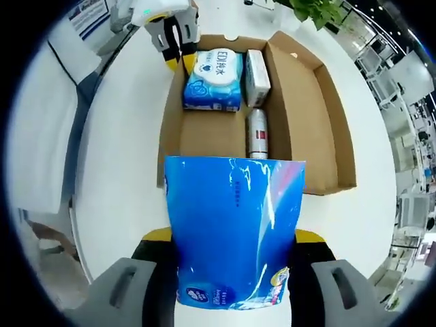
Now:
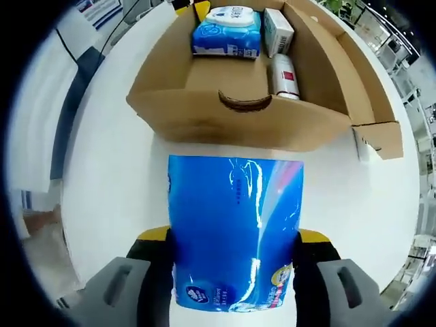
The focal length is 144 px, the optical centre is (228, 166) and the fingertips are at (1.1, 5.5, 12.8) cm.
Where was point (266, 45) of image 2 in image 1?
[246, 93]
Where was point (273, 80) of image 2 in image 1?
[249, 136]
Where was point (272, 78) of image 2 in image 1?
[248, 133]
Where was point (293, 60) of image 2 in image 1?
[267, 115]
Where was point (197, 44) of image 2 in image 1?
[187, 102]
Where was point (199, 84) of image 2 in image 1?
[191, 140]
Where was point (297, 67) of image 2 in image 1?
[269, 123]
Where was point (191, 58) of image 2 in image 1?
[183, 112]
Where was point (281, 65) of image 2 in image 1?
[257, 123]
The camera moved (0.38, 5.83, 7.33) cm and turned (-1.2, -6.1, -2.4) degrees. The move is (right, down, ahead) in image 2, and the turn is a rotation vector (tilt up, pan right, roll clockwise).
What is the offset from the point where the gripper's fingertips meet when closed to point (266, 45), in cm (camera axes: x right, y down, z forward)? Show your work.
In image 1: (246, 93)
Lens distortion: too large to triangulate
Estimated depth ~ 17.3 cm
Right of the camera ~ 6.4 cm
Down from the camera ~ -20.3 cm
Offset = (right, down, depth) - fingertips = (6.4, -20.3, 17.3) - (1.1, 5.5, 12.8) = (5.3, -25.8, 4.5) cm
Between the fingers? no
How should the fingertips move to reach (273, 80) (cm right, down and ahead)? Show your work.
In image 1: (249, 136)
Lens distortion: too large to triangulate
Estimated depth ~ 15.4 cm
Right of the camera ~ 5.7 cm
Down from the camera ~ -11.0 cm
Offset = (right, down, depth) - fingertips = (5.7, -11.0, 15.4) - (1.1, 5.5, 12.8) = (4.6, -16.5, 2.6) cm
Between the fingers? no
